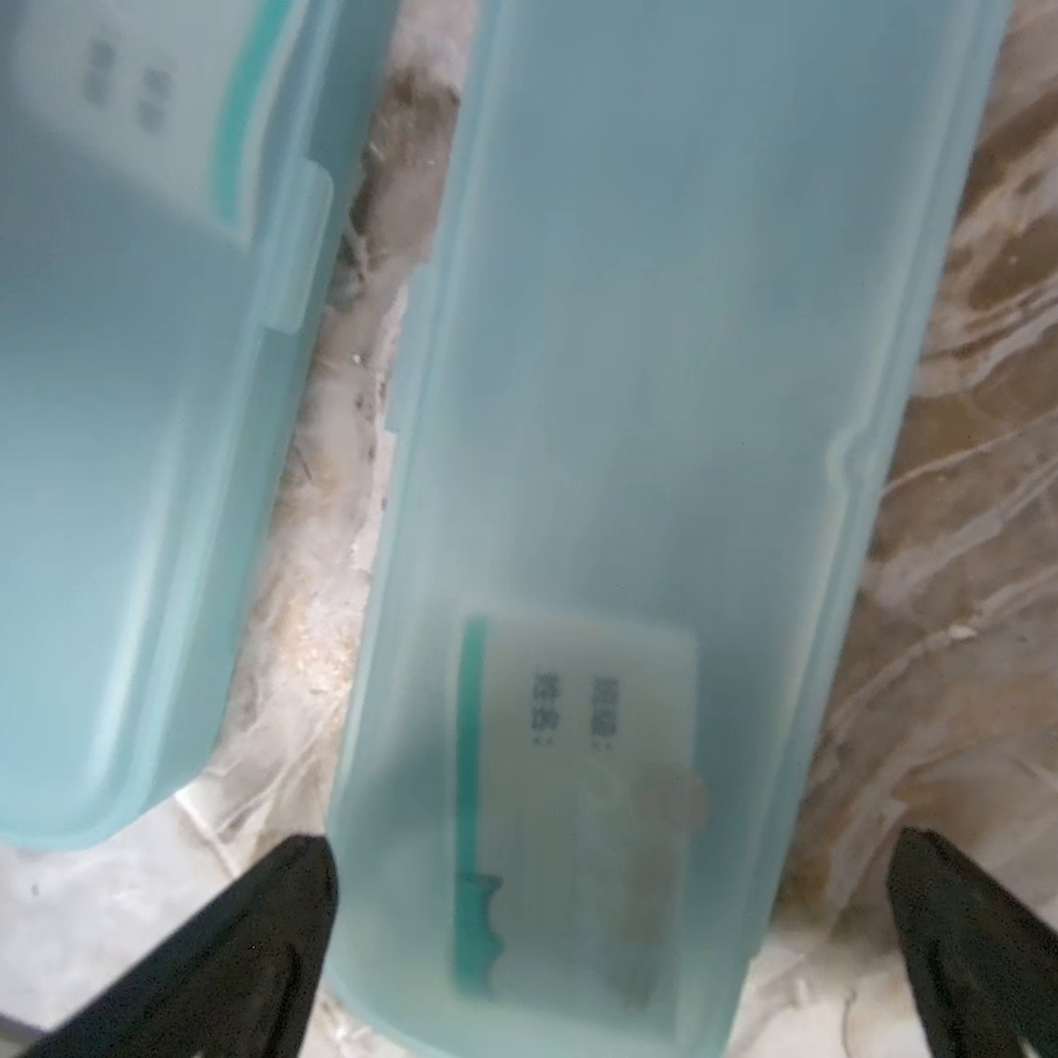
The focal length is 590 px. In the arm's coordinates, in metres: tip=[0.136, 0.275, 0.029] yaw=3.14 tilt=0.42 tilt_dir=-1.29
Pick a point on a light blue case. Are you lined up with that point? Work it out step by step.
Light blue case: at (96, 192)
Going straight down, the gripper lands at: (620, 866)
Gap right in the image ≈ -0.084 m
Gap up in the image ≈ 0.100 m
Image right, in the arm's axes = (cos(yaw), sin(yaw)) = (cos(3.14), sin(3.14)) = (-1.000, 0.002)
Image up, in the arm's axes = (-sin(yaw), cos(yaw)) = (-0.002, -1.000)
Move = gap right · image right + gap up · image up = -0.084 · (-1.000, 0.002) + 0.100 · (-0.002, -1.000) = (0.084, -0.100) m
New position = tip + move = (0.136, 0.275) + (0.084, -0.100) = (0.220, 0.175) m
Length of the move = √(0.084² + (-0.100)²) = 0.131 m
Lined up (within 0.02 m)? 0.131 ≥ 0.02, so no
